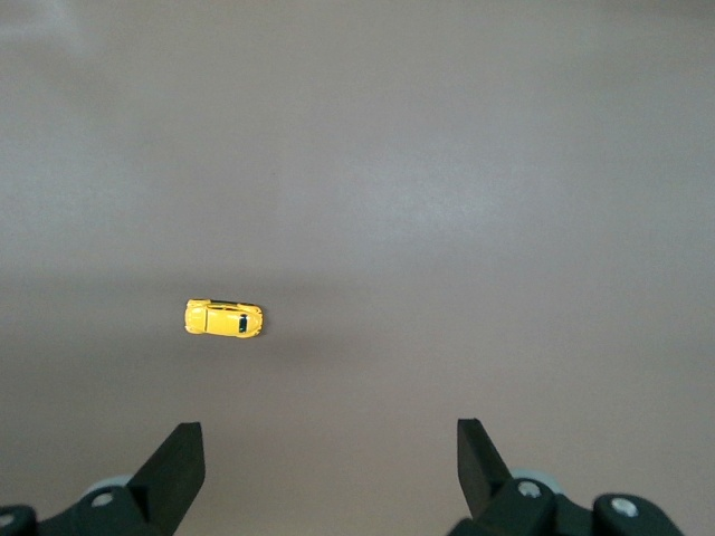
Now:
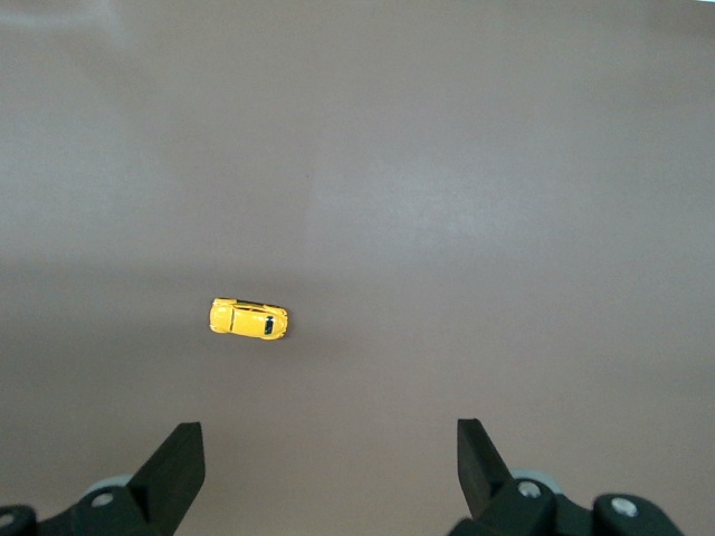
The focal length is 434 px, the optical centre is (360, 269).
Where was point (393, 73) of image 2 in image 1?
[353, 66]
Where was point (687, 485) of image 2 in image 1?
[666, 458]
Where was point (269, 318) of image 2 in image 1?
[243, 316]
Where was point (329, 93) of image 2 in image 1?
[290, 90]
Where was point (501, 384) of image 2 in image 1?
[478, 370]
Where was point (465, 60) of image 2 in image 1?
[423, 50]
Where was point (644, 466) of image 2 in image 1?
[623, 442]
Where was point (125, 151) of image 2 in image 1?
[91, 158]
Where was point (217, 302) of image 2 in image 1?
[191, 303]
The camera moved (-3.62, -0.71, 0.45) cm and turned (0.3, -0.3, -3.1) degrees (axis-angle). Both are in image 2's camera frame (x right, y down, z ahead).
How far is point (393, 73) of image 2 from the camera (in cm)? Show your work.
Same point in image 1: (353, 66)
Lens distortion: small
Corrected for the turn = (353, 66) rotated by (-0.3, 0.3, 3.1) degrees = (366, 69)
Parallax in x = 366 - 393 = -27 px
Pixels from centre = 366 - 360 = 6 px
Depth = (focal length · move right - pixels from centre · move ahead) / parallax = (434 · (-3.62) - 6 · 0.45) / (-27) = (-1571.08 - 2.7) / (-27) = -1573.78 / (-27) = 58.3 cm
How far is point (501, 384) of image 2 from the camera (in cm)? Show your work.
Same point in image 1: (478, 370)
Lens distortion: small
Corrected for the turn = (478, 370) rotated by (-0.3, 0.3, 3.1) degrees = (475, 379)
Parallax in x = 475 - 501 = -26 px
Pixels from centre = 475 - 360 = 115 px
Depth = (focal length · move right - pixels from centre · move ahead) / parallax = (434 · (-3.62) - 115 · 0.45) / (-26) = (-1571.08 - 51.75) / (-26) = -1622.83 / (-26) = 62.4 cm
